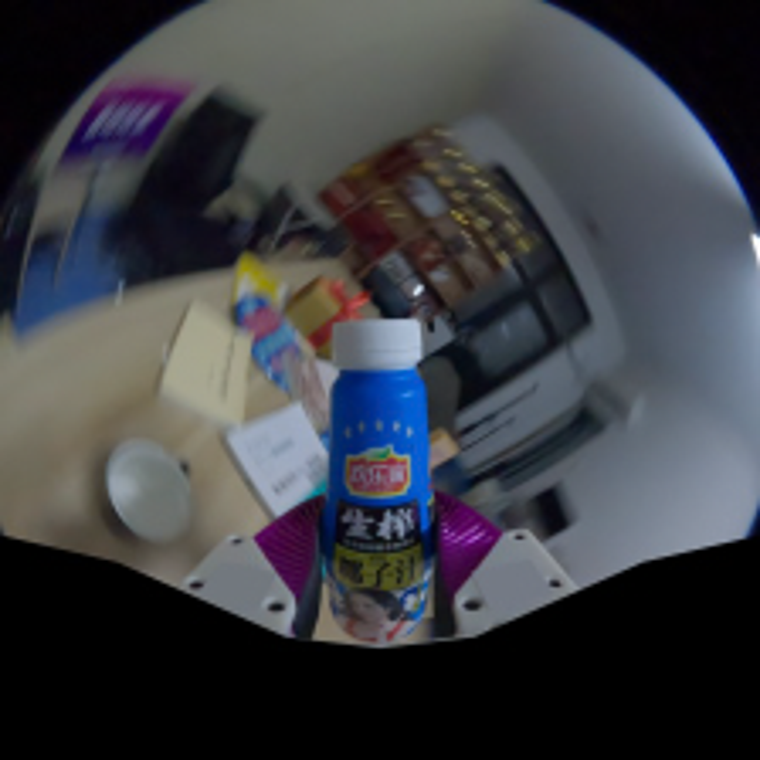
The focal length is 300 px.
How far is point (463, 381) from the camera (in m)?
3.690
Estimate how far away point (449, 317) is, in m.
3.396
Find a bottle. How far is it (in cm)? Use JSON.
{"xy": [374, 530], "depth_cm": 10.6}
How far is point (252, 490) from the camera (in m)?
0.362
